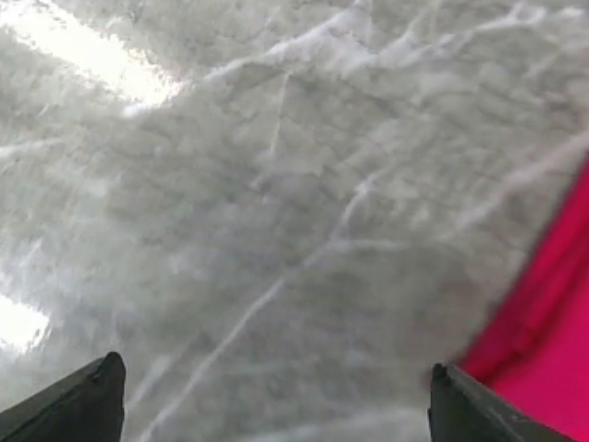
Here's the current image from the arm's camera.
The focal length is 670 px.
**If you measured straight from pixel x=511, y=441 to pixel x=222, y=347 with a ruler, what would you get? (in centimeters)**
Best guess: 15.8 centimeters.

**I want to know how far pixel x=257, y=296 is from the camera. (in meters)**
Depth: 0.241 meters.

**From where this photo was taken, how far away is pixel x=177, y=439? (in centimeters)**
24.1 centimeters, roughly.

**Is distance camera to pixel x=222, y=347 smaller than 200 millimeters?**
no

